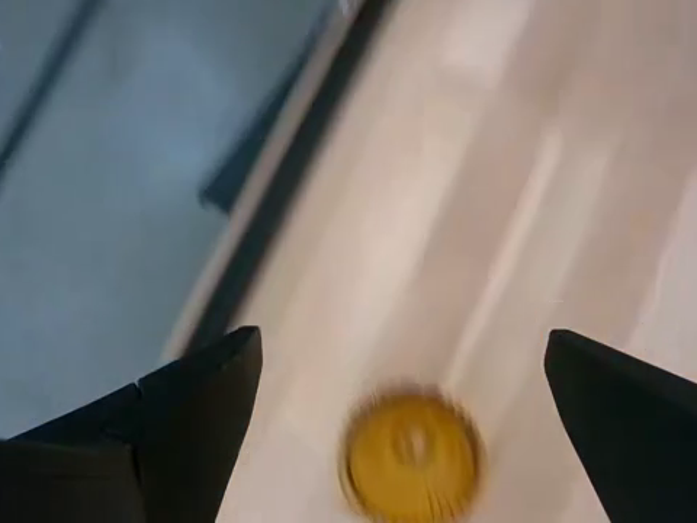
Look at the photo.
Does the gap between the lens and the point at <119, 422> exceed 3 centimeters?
Yes.
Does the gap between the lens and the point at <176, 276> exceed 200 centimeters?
No.
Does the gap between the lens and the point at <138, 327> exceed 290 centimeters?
No.
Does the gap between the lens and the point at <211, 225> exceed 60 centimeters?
Yes.
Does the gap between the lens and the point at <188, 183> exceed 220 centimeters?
No.
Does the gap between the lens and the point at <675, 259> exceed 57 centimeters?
No.
